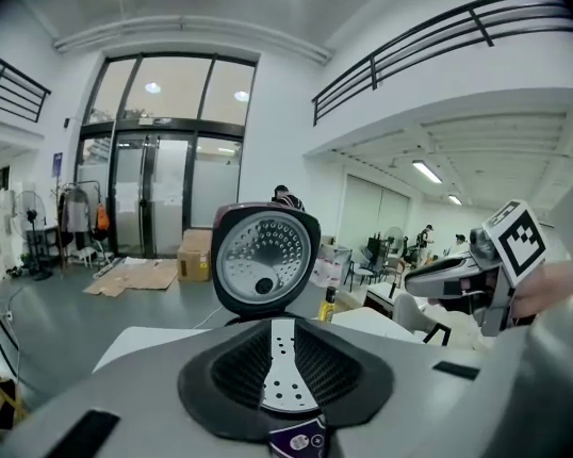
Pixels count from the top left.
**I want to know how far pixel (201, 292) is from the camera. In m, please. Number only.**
1.9

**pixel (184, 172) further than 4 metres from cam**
no

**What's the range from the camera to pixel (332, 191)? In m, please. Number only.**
3.6

